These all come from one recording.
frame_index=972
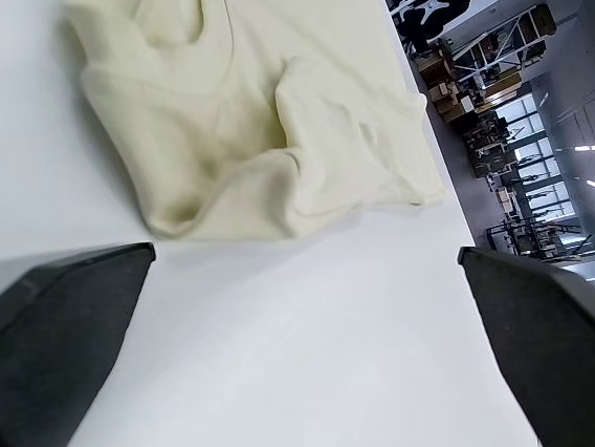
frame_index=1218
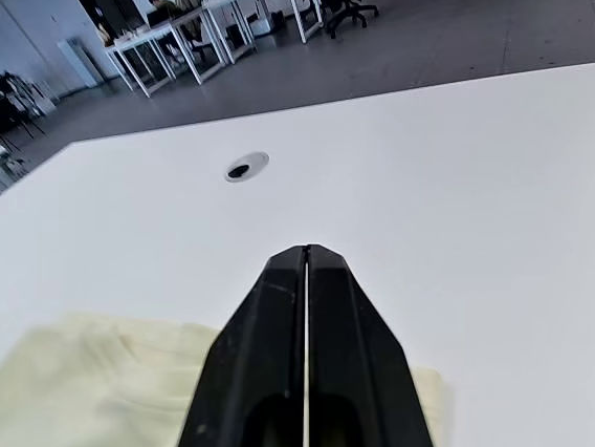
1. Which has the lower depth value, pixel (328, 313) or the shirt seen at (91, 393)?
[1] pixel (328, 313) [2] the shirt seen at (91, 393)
[1]
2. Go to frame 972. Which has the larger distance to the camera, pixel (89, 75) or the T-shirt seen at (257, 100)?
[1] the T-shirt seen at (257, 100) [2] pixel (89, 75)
[1]
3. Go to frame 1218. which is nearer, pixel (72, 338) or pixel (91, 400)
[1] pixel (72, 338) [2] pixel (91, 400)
[2]
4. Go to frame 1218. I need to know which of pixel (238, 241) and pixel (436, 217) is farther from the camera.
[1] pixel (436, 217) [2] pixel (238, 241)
[2]
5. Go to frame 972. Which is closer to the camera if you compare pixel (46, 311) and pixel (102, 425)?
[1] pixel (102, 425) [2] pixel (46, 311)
[2]
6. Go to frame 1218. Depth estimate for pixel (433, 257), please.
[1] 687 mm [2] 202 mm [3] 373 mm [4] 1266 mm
[2]
